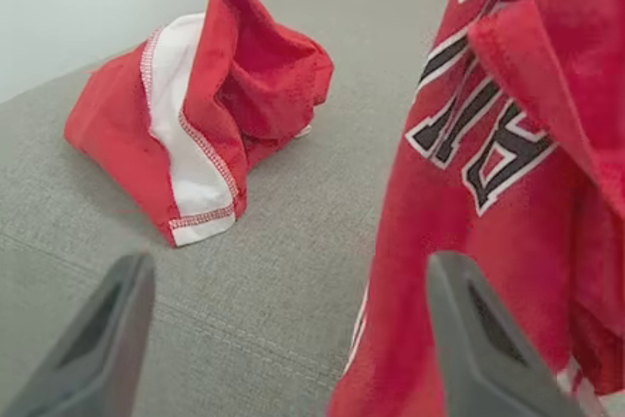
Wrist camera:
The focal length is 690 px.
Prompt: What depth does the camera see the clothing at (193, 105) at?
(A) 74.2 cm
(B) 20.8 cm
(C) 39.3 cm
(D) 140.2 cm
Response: (C)

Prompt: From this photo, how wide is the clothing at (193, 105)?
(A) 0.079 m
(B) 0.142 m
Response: (B)

